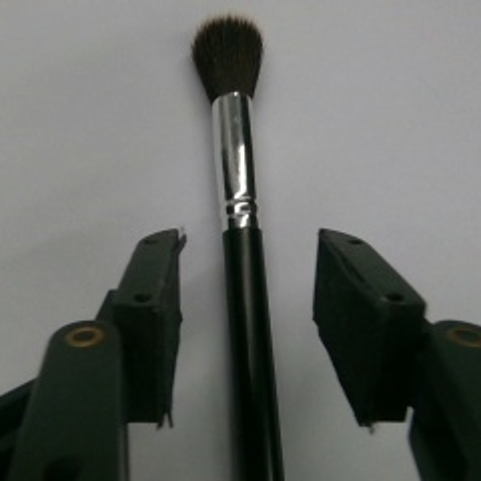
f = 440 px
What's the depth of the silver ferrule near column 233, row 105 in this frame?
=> The silver ferrule near column 233, row 105 appears at a camera distance of 135 mm.
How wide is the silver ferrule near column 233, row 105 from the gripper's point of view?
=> The estimated width of the silver ferrule near column 233, row 105 is 11 mm.
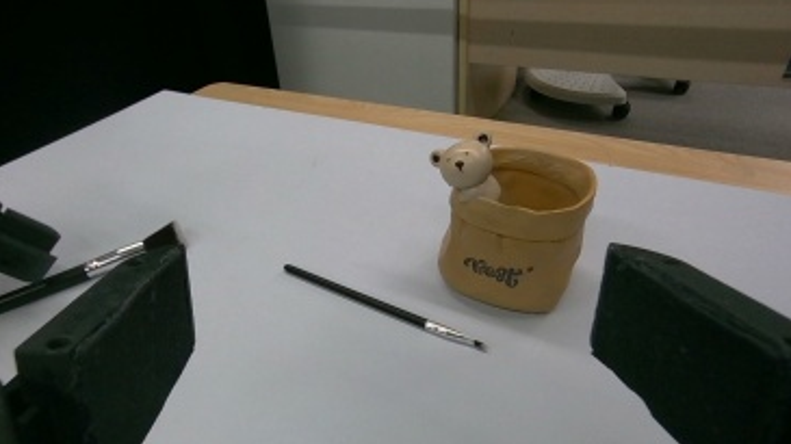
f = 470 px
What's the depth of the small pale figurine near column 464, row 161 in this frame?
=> The small pale figurine near column 464, row 161 appears at a camera distance of 244 mm.
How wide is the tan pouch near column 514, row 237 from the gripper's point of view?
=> The estimated width of the tan pouch near column 514, row 237 is 73 mm.
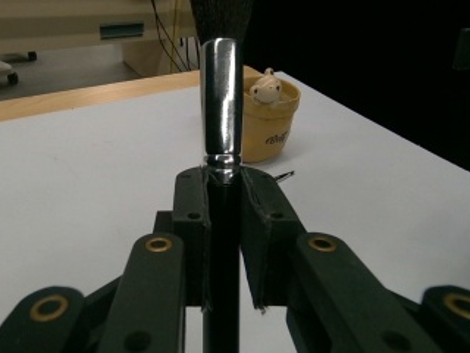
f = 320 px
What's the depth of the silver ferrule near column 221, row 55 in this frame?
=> The silver ferrule near column 221, row 55 appears at a camera distance of 87 mm.
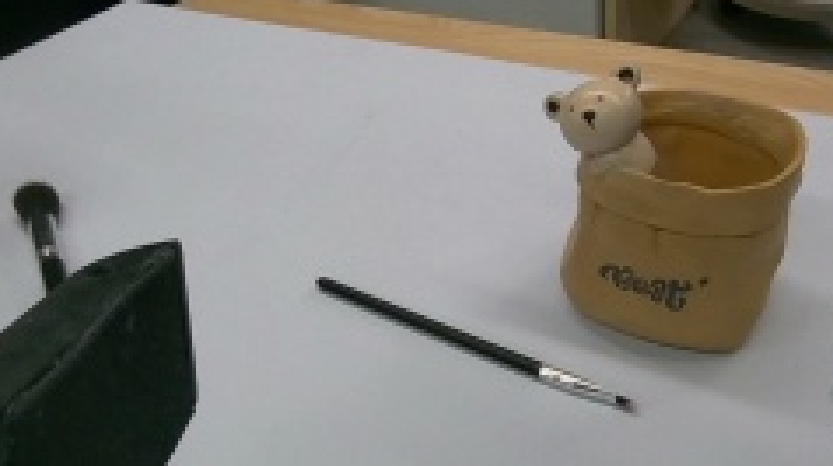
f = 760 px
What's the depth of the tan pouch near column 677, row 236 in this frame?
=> The tan pouch near column 677, row 236 appears at a camera distance of 257 mm.
